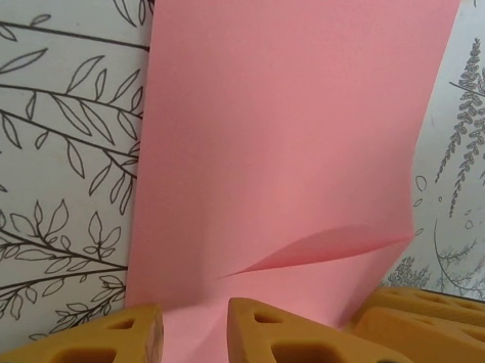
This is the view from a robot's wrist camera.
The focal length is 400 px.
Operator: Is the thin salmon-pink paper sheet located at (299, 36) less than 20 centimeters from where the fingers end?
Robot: Yes.
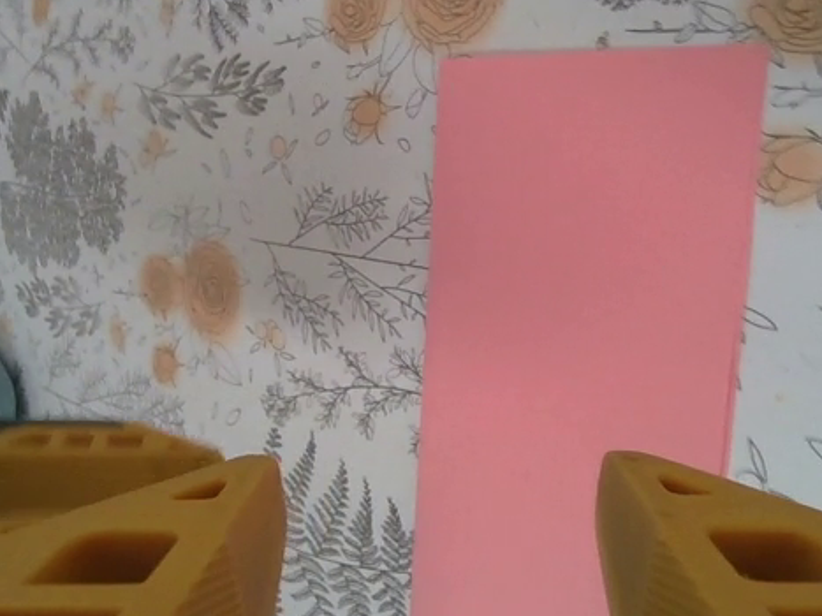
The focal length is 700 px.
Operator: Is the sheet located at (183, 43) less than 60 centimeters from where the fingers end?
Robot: Yes.
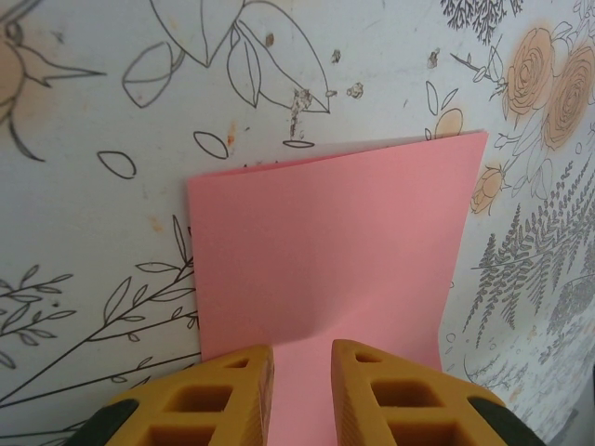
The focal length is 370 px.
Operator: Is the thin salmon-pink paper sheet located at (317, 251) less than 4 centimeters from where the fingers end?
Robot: Yes.
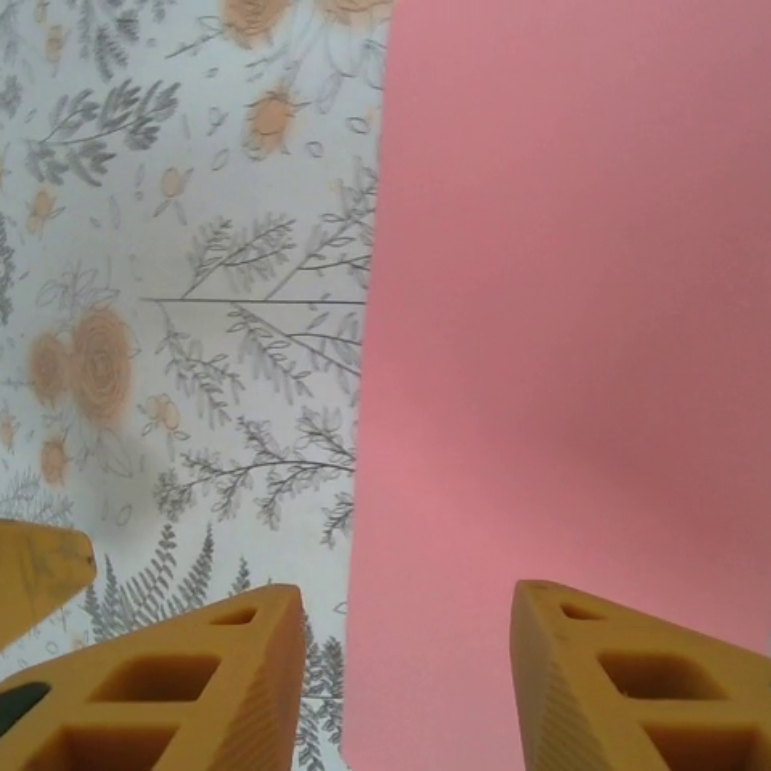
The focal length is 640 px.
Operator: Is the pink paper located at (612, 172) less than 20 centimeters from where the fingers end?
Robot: Yes.
